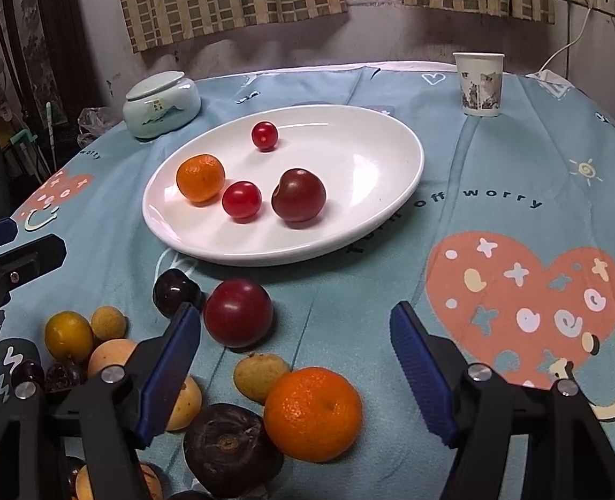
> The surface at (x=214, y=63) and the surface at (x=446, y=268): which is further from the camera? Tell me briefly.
The surface at (x=214, y=63) lies farther out.
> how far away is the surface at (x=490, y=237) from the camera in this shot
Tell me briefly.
The depth is 213 mm.
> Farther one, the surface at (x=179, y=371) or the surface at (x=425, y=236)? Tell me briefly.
Farther: the surface at (x=425, y=236)
